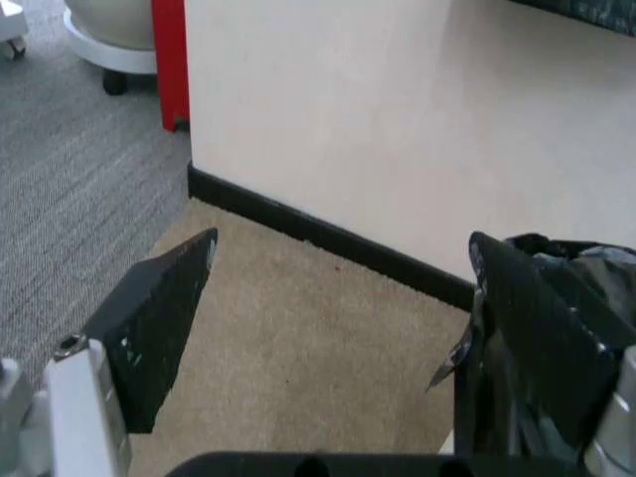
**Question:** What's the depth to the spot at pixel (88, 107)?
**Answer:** 33.0 in

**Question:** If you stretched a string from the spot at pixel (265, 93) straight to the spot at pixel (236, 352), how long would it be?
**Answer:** 13.1 in

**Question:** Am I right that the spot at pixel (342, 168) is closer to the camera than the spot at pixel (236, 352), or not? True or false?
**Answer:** false

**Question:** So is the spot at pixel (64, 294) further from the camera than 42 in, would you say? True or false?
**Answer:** false

